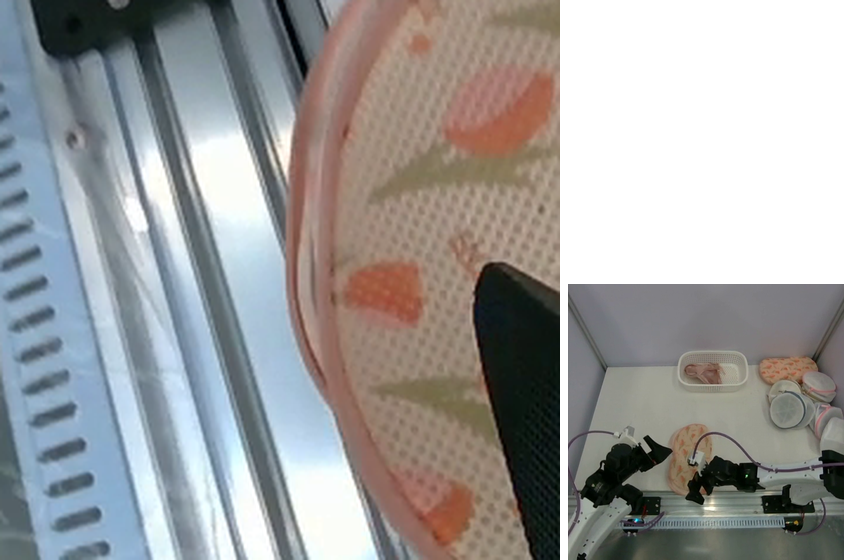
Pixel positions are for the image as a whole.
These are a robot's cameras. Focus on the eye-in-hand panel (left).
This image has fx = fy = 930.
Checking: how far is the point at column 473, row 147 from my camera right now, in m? Around 0.24 m
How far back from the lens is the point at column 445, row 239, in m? Around 0.24 m
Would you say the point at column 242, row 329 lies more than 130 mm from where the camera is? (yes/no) Yes
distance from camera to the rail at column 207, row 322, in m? Around 0.29 m
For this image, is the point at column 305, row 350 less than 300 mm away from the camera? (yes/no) Yes
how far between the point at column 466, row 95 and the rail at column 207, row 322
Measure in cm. Around 11 cm
